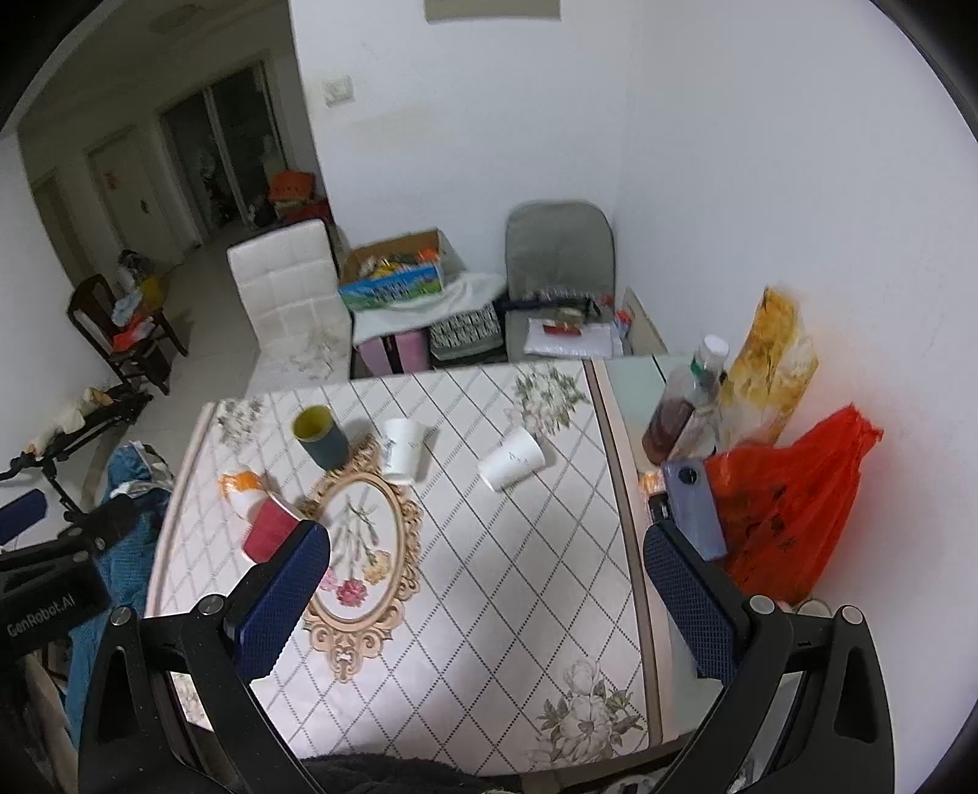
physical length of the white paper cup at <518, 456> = 104 mm
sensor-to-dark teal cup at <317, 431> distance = 591 mm
